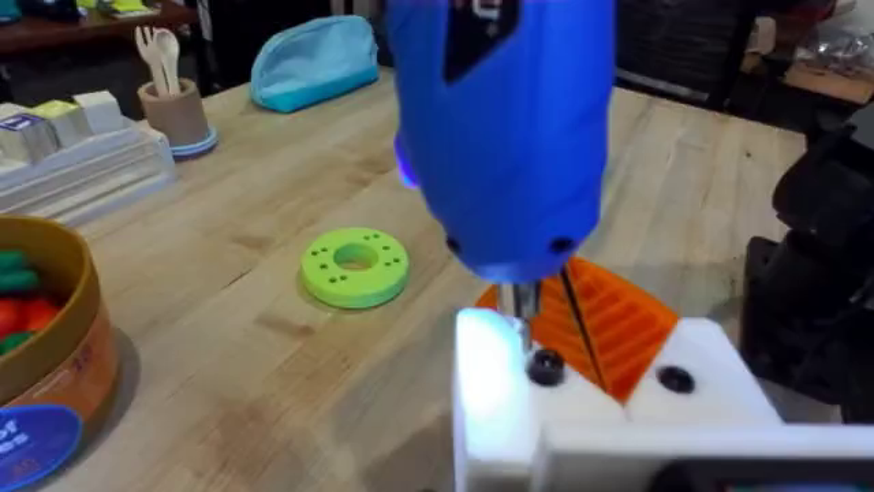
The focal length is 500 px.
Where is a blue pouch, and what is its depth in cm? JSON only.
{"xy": [316, 62], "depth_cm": 69.3}
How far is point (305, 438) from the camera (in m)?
0.31
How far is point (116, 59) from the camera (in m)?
2.68
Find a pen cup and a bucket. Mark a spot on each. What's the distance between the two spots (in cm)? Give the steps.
Pen cup: pixel (175, 114), depth ≈ 52.8 cm
Bucket: pixel (62, 340), depth ≈ 24.1 cm
Gap in the image plane ≈ 21.1 cm
Depth gap = 52.8 − 24.1 = 28.7 cm
Total distance = √(gap in the image plane² + depth gap²) = √(21.1² + 28.7²) = 35.6 cm
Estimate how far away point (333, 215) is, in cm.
49.5
